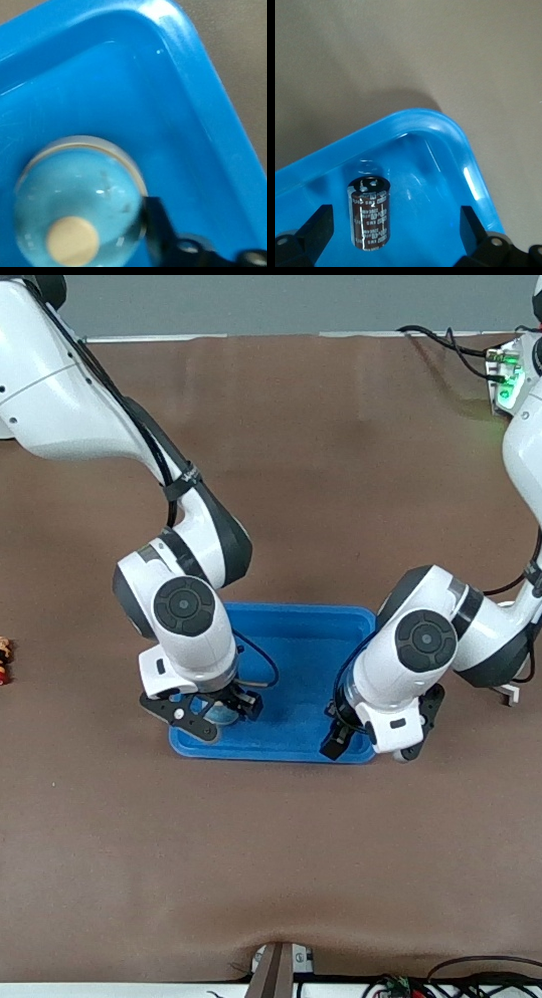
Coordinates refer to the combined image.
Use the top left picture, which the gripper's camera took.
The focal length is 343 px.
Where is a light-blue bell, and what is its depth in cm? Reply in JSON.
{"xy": [80, 221], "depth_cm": 13.6}
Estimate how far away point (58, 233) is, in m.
0.136
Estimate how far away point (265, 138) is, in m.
0.167
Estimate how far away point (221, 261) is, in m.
0.111
